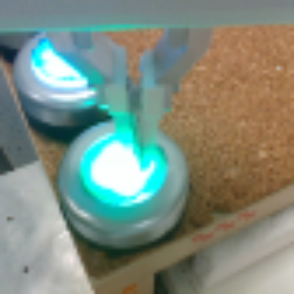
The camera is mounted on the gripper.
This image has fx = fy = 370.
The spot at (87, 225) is 2.7 centimetres above the tabletop.
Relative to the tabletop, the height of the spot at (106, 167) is 4.0 centimetres.
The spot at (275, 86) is 0.0 centimetres above the tabletop.
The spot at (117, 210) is 3.3 centimetres above the tabletop.
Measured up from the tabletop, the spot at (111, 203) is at 3.5 centimetres.
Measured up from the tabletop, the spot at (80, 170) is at 3.7 centimetres.
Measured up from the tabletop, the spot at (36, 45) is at 4.3 centimetres.
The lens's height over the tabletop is 19.5 centimetres.
